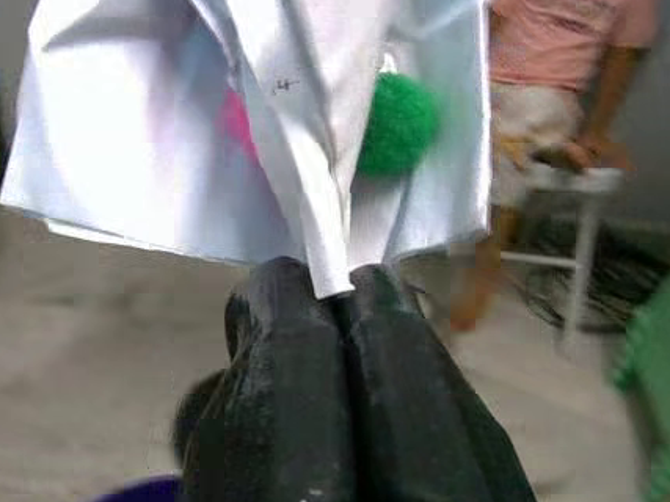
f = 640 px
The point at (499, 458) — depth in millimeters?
Approximately 64 millimeters.
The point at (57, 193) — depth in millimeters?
Approximately 111 millimeters.
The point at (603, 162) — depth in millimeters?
Approximately 1086 millimeters.
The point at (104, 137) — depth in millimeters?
Approximately 114 millimeters.
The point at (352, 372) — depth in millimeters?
Approximately 70 millimeters.
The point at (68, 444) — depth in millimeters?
Approximately 957 millimeters.
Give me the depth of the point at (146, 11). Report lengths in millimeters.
Approximately 113 millimeters.
